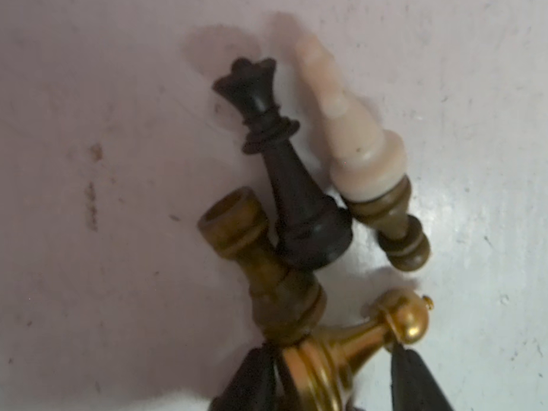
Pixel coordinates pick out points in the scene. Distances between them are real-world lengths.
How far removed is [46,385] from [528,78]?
5.29 inches

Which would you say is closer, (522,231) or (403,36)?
(403,36)

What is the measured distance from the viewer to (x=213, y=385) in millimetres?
113

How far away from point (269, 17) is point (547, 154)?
0.08 m

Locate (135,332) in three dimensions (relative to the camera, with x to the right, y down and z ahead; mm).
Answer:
(-31, 27, 104)

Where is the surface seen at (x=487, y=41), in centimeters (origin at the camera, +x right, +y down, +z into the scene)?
(5.1, -3.7, 8.6)

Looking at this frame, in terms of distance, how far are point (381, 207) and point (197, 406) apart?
0.229ft

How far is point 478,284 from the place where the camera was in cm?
11.3

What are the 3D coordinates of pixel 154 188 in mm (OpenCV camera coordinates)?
(-25, -4, 92)

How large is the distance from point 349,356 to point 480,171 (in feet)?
0.18

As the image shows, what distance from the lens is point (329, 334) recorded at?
0.336 feet

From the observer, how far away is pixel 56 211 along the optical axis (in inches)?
3.58

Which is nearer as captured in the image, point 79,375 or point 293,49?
point 293,49

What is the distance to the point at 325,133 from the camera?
0.08 metres

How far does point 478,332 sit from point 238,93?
0.322 feet

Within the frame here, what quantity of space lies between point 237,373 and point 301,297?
0.02 metres

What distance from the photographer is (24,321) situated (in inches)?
3.90

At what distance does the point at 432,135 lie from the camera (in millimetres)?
94

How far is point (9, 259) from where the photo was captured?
0.307 ft

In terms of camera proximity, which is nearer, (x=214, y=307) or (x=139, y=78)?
(x=139, y=78)

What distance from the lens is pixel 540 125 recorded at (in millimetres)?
96
